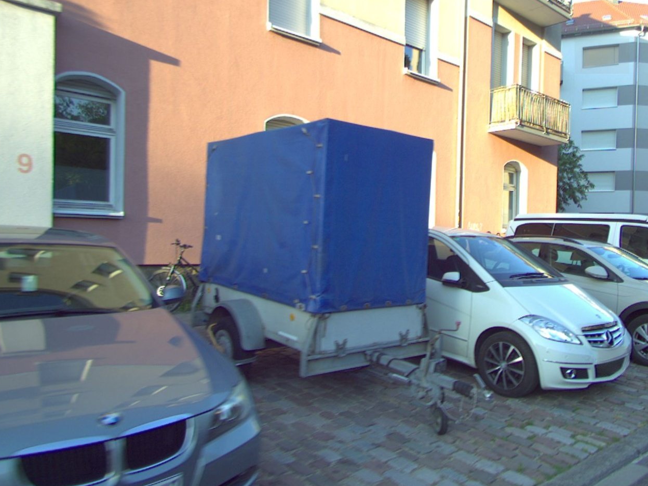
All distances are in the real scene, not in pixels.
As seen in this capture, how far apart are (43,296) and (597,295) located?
5329 millimetres

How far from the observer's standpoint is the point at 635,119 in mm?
33993

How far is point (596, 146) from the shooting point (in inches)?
1377

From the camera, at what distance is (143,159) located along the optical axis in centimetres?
833

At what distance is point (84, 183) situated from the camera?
27.0 ft

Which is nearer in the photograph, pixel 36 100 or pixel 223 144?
pixel 223 144

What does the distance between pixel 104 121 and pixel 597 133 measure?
35.6 meters

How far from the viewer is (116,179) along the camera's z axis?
8347 mm

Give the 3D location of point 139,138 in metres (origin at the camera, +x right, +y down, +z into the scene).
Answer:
(-2.91, -1.59, 8.29)

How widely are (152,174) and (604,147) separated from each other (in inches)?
1371

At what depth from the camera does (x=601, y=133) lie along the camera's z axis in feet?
115

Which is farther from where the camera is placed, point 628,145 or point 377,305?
point 628,145

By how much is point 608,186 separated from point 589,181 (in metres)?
1.25

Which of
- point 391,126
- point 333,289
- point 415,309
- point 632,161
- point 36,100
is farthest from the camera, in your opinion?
point 632,161

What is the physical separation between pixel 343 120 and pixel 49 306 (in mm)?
2480

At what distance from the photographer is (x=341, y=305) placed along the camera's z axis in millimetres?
4304

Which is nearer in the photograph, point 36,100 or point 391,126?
point 391,126

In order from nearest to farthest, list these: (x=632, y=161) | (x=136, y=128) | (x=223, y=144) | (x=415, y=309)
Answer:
(x=415, y=309) < (x=223, y=144) < (x=136, y=128) < (x=632, y=161)

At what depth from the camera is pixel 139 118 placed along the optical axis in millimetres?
8286

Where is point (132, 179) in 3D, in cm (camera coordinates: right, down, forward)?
(-302, -96, 827)

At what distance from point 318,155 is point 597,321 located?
3159mm

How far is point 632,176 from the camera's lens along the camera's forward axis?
34.1 meters

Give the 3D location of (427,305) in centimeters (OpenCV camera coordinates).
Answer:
(101, 58, 498)
